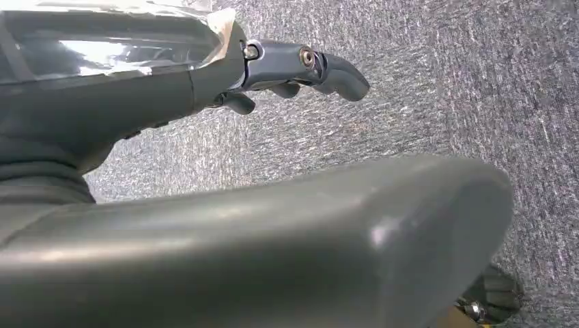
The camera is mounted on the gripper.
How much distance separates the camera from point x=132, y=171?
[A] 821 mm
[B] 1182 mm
A
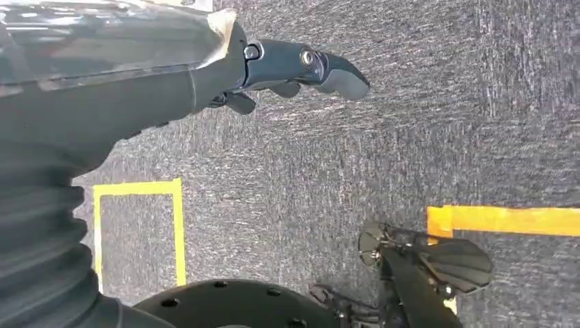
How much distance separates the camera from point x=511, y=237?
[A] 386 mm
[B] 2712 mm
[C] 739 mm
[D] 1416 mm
A
